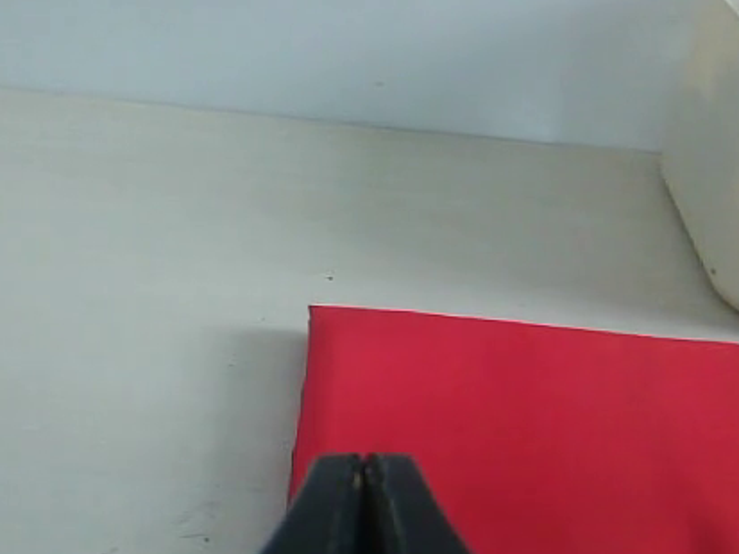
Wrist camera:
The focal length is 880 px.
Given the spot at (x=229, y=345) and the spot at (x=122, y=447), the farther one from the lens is the spot at (x=229, y=345).
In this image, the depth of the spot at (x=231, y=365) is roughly 43 cm.
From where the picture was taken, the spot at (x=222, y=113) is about 68 cm away.
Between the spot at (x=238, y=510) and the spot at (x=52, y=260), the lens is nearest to the spot at (x=238, y=510).
